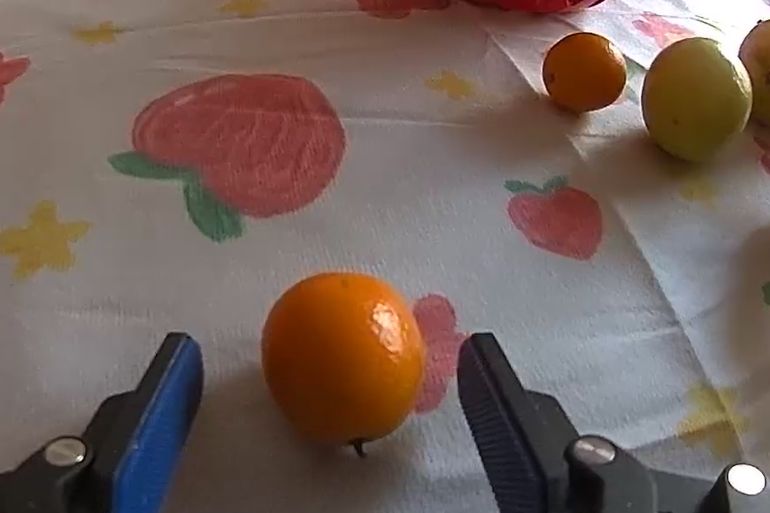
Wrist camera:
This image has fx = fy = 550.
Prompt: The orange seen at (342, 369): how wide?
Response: 1.3 inches

